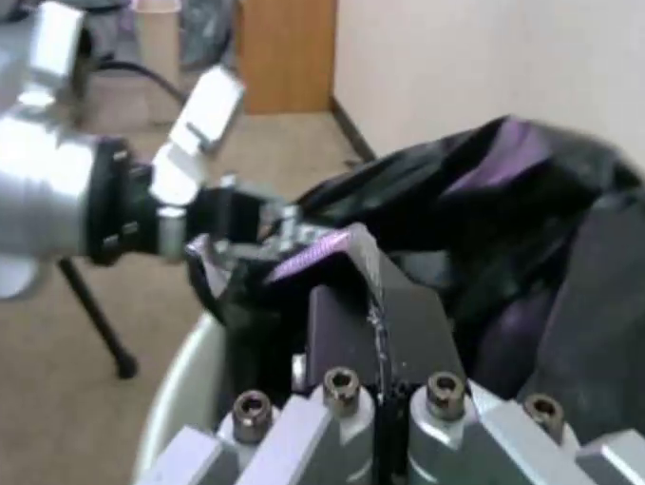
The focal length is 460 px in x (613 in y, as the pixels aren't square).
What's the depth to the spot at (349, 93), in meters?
I'd estimate 1.536 meters.
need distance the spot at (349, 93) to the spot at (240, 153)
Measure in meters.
Best guess: 0.389 meters.
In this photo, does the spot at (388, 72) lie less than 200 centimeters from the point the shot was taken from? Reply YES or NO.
YES
